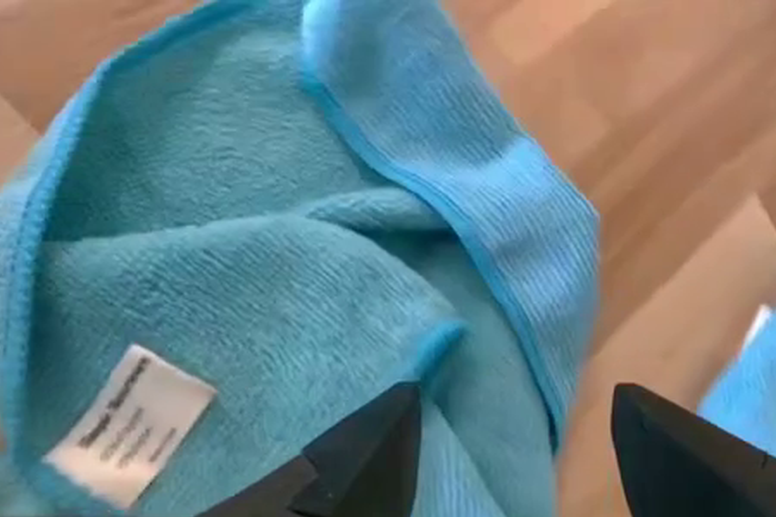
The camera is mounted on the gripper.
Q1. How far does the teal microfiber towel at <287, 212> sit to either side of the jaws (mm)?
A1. 56 mm to the left

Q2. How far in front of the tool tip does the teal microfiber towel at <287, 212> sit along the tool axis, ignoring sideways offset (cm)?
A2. About 4.2 cm

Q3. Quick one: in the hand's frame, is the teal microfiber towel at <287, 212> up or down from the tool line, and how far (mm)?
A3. 32 mm up

